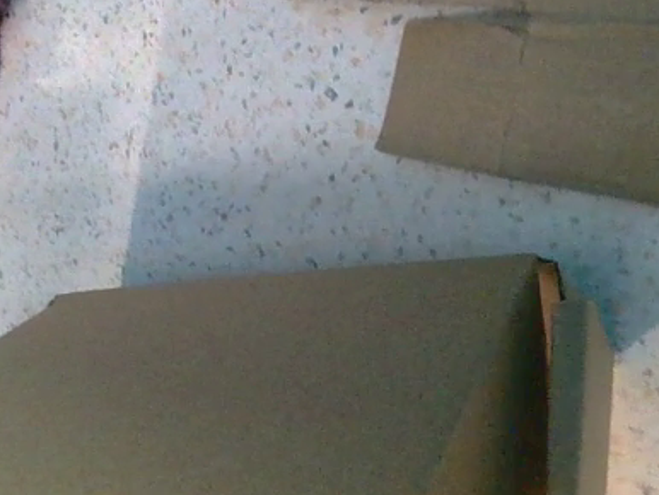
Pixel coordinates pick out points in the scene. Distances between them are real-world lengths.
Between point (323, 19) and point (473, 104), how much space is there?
59mm

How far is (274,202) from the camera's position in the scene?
0.725 ft

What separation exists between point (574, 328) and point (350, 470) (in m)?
0.06

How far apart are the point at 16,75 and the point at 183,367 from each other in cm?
21.9

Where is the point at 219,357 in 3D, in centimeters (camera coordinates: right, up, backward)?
(-2.8, -2.8, -16.6)

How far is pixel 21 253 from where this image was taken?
319mm

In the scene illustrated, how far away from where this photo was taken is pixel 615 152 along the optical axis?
157mm

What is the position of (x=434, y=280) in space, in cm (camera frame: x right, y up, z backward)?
(2.5, -0.8, -16.7)

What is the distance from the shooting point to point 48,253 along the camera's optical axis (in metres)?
0.30

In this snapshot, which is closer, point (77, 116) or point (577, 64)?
point (577, 64)

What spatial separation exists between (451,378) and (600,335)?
4.3 centimetres

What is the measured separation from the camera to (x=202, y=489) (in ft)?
0.39

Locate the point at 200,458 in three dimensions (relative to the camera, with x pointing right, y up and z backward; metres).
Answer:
(-0.025, -0.042, -0.129)

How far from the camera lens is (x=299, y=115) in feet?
0.70

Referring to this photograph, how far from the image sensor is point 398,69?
191 millimetres

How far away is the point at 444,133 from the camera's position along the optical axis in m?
0.18

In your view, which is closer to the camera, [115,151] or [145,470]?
[145,470]

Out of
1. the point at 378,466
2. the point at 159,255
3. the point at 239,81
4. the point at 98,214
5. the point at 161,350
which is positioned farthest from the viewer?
the point at 98,214

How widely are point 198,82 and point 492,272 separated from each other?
133 millimetres

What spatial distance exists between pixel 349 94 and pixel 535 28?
57mm

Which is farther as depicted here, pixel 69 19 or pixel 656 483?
pixel 69 19

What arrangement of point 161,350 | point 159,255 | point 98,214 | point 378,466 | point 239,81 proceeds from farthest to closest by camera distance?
point 98,214 > point 159,255 > point 239,81 > point 161,350 > point 378,466

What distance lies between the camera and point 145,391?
0.16m
